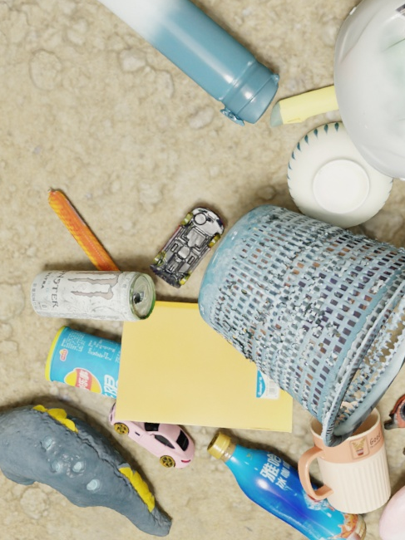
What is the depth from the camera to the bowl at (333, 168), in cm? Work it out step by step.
Edges: (298, 141), (369, 219)
True size across the line of sight ≈ 11.5 cm
Size in pixels = √((369 − 298)² + (219 − 141)²) = 105 px
Focal length ≈ 760 px
Depth = focal length × true size / size in pixels = 760 × 11.5 / 105 = 83.2 cm
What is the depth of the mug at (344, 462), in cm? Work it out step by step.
Edges: (373, 410), (373, 510)
True size across the line of sight ≈ 11.9 cm
Size in pixels = 510 − 410 = 100 px
Depth = focal length × true size / size in pixels = 760 × 11.9 / 100 = 90.4 cm
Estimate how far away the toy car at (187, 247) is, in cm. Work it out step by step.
Edges: (214, 211), (163, 280)
True size across the line of sight ≈ 10.1 cm
Size in pixels = √((214 − 163)² + (280 − 211)²) = 86 px
Depth = focal length × true size / size in pixels = 760 × 10.1 / 86 = 89.3 cm
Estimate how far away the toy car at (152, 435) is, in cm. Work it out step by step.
Edges: (109, 421), (195, 452)
True size across the line of sight ≈ 11.6 cm
Size in pixels = √((195 − 109)² + (452 − 421)²) = 91 px
Depth = focal length × true size / size in pixels = 760 × 11.6 / 91 = 96.9 cm
